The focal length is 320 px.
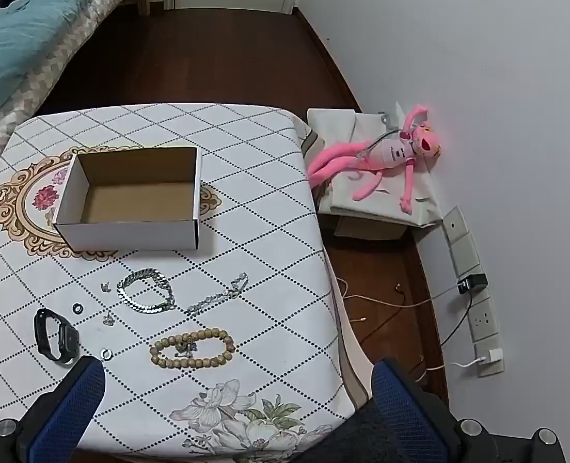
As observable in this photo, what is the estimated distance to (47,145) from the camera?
1.483 ft

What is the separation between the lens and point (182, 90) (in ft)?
4.251

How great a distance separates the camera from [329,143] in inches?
38.45

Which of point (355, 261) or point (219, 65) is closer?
point (355, 261)

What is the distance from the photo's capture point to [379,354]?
2.791 ft

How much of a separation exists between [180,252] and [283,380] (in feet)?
0.690

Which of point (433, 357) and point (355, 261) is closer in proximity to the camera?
point (433, 357)

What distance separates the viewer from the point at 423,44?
828 mm

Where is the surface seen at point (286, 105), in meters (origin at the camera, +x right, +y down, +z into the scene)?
(0.022, -0.571, 1.366)

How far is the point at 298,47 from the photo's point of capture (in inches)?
68.13

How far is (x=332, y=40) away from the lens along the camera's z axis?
1.538 meters

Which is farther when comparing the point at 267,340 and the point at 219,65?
the point at 219,65

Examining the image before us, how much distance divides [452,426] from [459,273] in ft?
2.739

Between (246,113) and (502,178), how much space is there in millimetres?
601

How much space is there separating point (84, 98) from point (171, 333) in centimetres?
135.7

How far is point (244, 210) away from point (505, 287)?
2.054ft

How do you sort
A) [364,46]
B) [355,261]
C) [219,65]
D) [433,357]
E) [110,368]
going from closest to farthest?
[110,368], [433,357], [355,261], [364,46], [219,65]

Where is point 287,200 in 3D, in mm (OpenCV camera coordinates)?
(5, -47, 483)

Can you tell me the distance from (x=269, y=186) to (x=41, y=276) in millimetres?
364

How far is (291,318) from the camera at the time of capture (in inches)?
15.28

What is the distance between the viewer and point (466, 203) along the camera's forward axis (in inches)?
29.70

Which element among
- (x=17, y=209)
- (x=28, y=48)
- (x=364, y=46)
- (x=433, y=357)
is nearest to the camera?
(x=17, y=209)

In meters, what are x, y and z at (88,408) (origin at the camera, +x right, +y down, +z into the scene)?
(-0.063, 0.057, 0.077)
